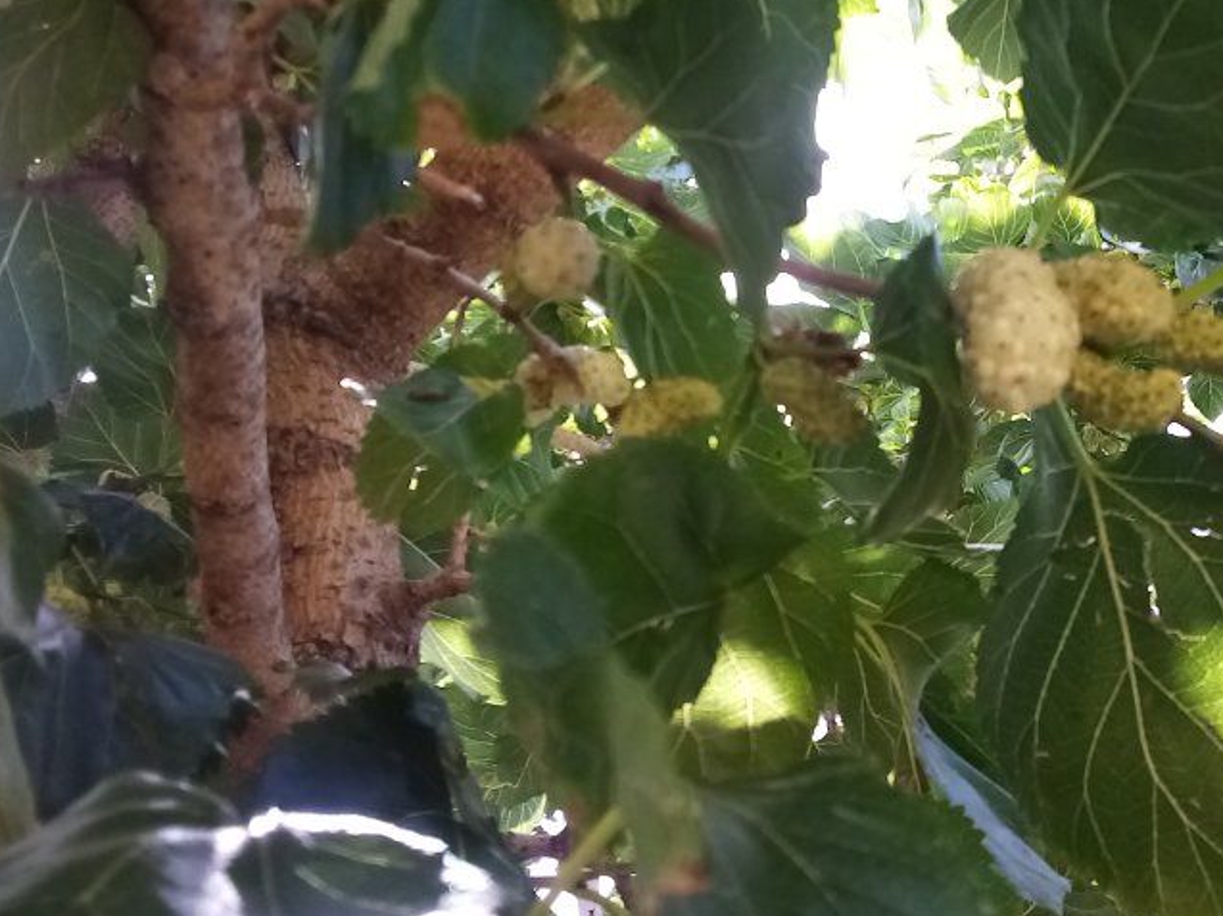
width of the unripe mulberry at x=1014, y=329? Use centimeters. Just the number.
1.5
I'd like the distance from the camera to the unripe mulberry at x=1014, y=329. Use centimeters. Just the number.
26.9
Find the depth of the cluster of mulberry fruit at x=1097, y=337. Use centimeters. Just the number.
29.4
